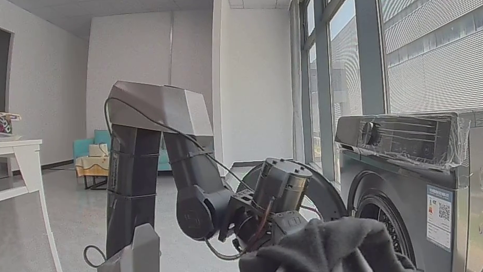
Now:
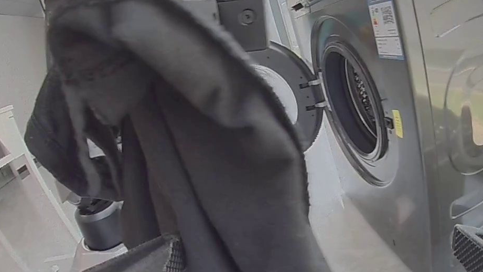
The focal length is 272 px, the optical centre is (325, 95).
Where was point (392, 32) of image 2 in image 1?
[445, 227]
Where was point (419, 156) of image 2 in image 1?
out of view
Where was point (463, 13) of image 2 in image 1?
out of view
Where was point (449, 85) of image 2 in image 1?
out of view
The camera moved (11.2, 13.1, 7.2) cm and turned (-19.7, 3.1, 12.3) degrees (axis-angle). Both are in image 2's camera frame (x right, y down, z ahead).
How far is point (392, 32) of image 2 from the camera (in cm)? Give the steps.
Same point in image 1: (445, 227)
Lens distortion: too large to triangulate
Depth ≈ 43.2 cm
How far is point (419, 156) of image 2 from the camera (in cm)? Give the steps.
Same point in image 1: out of view, so can't triangulate
Depth ≈ 48.5 cm
